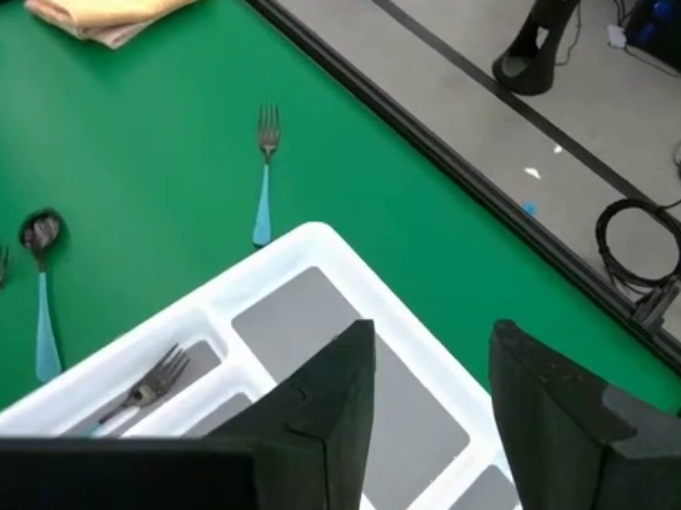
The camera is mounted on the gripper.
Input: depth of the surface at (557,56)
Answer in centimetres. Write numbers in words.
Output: One hundred ninety-five centimetres.
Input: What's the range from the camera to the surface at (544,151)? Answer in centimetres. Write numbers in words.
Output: One hundred sixty-eight centimetres.
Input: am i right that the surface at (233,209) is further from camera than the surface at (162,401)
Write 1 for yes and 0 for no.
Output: 1
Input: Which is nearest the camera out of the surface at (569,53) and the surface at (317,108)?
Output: The surface at (317,108).
